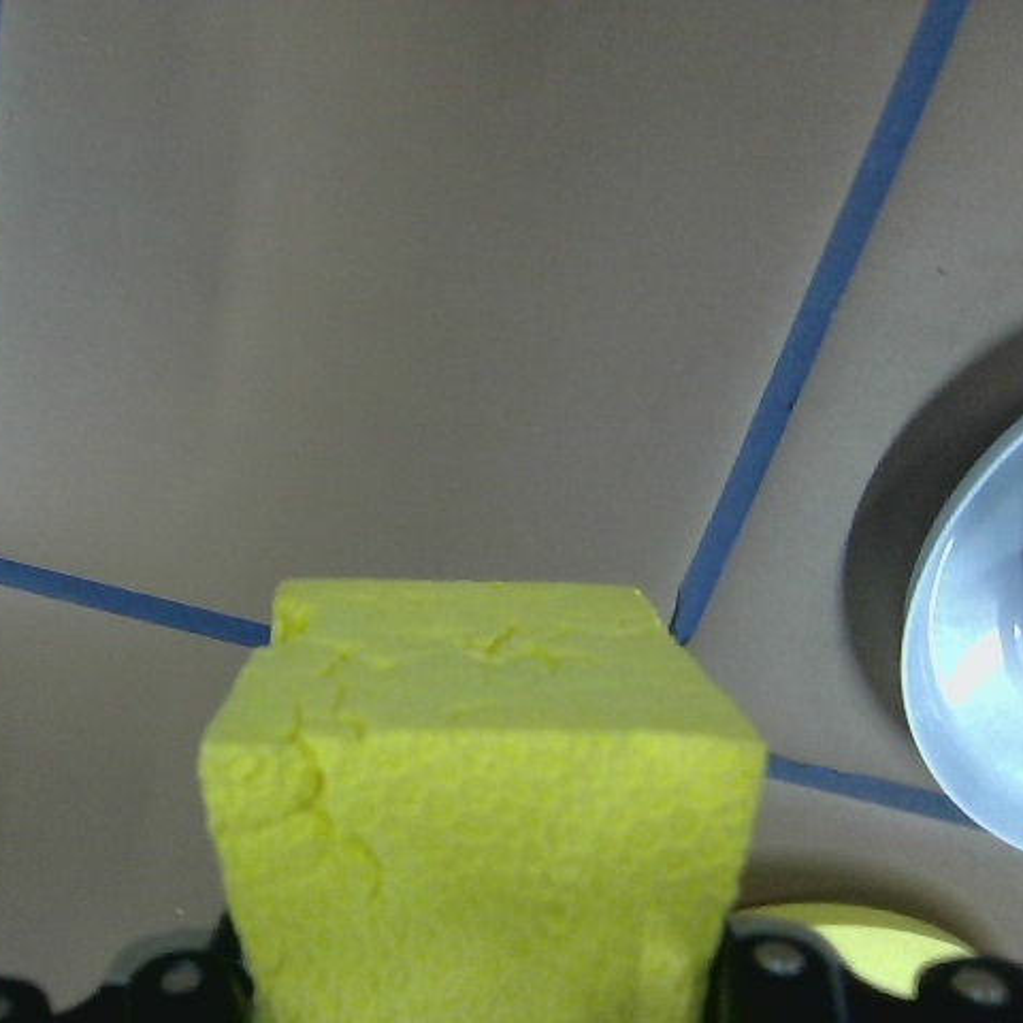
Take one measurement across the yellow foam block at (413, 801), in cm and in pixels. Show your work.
True size ≈ 6.1 cm
Opposite edges: (203, 801), (757, 801)
Apparent size = 757 − 203 = 554 px
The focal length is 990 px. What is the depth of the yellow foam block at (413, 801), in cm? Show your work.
Distance from the camera = focal length × true size / apparent size = 990 × 6.1 / 554 = 10.9 cm
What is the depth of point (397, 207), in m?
0.273
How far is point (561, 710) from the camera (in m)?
0.111
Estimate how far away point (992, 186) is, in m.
0.260
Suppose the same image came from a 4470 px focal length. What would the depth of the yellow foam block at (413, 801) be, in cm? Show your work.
Distance from the camera = focal length × true size / apparent size = 4470 × 6.1 / 554 = 49.2 cm
